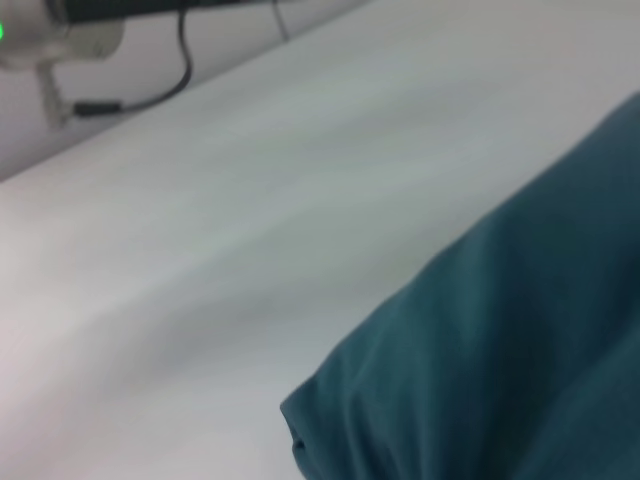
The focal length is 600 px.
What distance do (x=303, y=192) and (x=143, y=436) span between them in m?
0.20

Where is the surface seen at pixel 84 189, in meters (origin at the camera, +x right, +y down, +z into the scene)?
(-0.225, -0.049, 0.568)

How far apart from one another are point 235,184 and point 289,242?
0.370ft

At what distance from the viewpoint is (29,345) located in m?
0.39

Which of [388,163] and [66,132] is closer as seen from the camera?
[388,163]

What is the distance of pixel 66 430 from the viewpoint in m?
0.32

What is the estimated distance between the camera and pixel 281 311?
1.099 feet

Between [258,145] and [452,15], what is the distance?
263 mm

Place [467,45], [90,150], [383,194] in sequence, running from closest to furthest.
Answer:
[383,194], [467,45], [90,150]

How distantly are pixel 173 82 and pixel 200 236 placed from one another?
0.36 metres

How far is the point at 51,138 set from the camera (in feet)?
2.29

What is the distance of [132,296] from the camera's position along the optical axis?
1.299ft

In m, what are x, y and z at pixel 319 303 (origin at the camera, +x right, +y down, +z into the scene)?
(-0.004, 0.034, 0.330)

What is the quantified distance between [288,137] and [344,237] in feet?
0.58

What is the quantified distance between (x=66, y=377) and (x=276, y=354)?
13.2cm

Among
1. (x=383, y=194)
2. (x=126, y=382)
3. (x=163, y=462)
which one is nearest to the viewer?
(x=163, y=462)

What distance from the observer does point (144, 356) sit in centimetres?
34.2

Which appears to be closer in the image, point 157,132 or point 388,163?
point 388,163

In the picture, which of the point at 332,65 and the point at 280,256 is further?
the point at 332,65

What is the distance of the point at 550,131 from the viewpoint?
0.39m

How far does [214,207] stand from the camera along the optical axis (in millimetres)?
458

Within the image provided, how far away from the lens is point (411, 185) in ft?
1.29

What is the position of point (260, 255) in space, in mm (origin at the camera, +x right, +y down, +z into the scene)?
(-42, 9, 386)
